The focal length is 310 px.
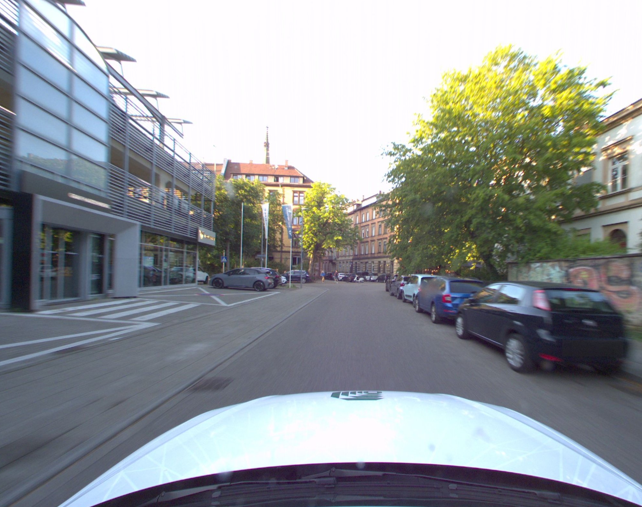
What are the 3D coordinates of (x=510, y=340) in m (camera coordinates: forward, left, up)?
(4.93, -3.24, -1.46)

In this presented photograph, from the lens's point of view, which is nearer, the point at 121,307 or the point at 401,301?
the point at 121,307

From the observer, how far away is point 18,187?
1100cm

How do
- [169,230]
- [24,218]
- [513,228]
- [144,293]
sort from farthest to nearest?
[169,230]
[144,293]
[513,228]
[24,218]

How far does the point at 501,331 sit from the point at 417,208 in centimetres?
1092

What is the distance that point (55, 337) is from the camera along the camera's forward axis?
6.84 m

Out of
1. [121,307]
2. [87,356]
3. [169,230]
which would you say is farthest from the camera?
[169,230]

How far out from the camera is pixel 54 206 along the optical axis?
976 centimetres

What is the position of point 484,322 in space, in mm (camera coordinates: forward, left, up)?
(5902, -3307, -1374)

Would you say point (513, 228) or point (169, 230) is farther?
point (169, 230)

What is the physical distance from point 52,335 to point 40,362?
6.96 feet

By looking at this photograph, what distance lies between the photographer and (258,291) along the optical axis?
70.8 ft

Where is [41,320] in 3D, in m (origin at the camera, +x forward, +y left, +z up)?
(8.28, 6.73, -1.64)

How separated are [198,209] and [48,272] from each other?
55.3 ft

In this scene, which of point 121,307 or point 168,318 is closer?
point 168,318

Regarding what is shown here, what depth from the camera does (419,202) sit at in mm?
14878

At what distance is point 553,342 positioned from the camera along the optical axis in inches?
167

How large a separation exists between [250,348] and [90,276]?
351 inches

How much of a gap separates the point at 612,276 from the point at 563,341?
6.37m

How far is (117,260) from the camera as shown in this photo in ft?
42.7

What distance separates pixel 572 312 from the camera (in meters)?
4.33

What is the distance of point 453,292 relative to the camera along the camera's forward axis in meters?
8.72

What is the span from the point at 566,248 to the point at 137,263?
57.5 ft
